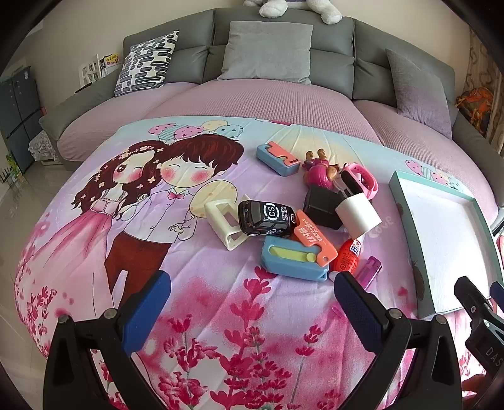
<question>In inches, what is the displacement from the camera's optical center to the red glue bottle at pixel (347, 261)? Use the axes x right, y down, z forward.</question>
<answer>(3.9, 1.8, 7.0)</answer>
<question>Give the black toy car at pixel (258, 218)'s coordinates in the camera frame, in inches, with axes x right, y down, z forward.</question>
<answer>(0.2, 0.0, 6.9)</answer>
